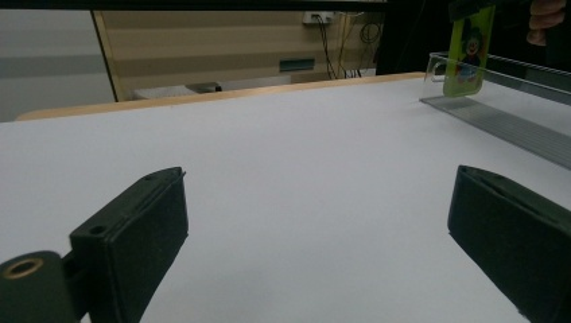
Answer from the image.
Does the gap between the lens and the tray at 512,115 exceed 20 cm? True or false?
true

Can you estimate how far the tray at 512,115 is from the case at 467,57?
11 cm

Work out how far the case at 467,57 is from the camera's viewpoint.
43 cm

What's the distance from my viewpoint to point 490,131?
38 cm

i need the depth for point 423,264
19 cm

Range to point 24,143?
31 cm

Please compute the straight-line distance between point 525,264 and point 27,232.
28 cm

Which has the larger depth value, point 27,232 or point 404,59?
point 404,59

